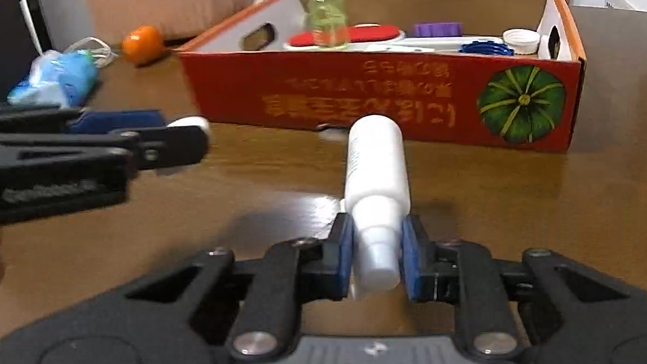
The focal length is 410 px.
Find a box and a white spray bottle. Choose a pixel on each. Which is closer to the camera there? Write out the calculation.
Box: pixel (377, 105), depth ≈ 29.4 cm
White spray bottle: pixel (377, 171), depth ≈ 16.8 cm
Compare the depths: 16.8 < 29.4
Answer: white spray bottle
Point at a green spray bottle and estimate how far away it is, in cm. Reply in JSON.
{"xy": [325, 11], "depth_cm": 36.2}
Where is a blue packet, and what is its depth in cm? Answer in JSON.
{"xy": [61, 77], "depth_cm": 41.5}
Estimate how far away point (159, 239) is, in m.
0.236
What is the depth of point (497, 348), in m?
0.058
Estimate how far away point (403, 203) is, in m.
0.159
